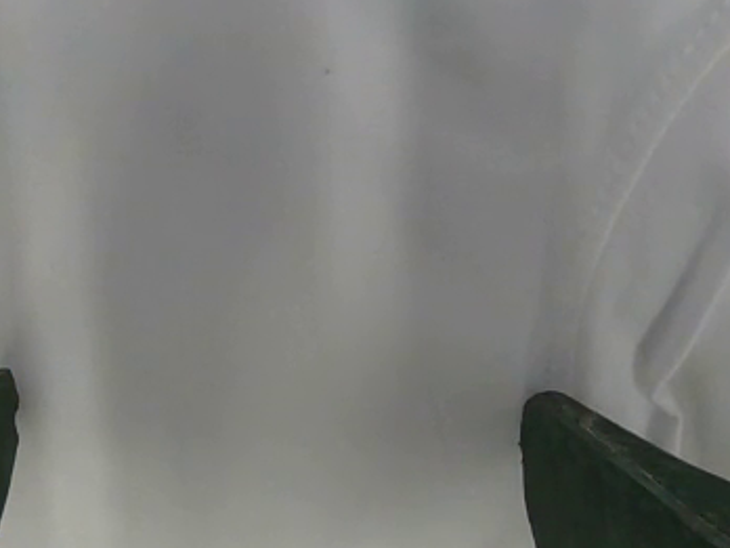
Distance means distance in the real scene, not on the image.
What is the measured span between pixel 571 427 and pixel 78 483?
0.09 meters

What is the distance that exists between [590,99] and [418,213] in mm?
30

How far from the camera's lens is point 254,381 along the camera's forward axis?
15.0 centimetres

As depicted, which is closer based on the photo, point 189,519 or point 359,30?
point 359,30

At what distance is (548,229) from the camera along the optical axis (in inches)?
5.67

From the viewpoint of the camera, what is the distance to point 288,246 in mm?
143

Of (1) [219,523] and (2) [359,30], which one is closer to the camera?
(2) [359,30]

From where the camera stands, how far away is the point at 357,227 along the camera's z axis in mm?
142

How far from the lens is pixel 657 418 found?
0.511 feet

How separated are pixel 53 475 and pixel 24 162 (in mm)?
55

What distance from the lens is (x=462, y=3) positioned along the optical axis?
132 millimetres

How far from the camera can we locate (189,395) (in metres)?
0.15

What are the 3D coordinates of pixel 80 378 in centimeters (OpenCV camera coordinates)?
(-4.8, 1.8, 14.8)

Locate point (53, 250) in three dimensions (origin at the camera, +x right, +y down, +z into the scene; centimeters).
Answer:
(-5.0, -0.4, 14.1)

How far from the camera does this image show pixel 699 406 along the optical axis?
0.510 feet

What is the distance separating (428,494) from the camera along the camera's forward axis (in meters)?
0.16

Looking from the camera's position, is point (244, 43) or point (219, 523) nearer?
point (244, 43)

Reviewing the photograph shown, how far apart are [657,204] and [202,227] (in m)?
0.07

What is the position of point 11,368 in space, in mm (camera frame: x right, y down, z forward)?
(-59, 16, 147)

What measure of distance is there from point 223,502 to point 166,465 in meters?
0.01
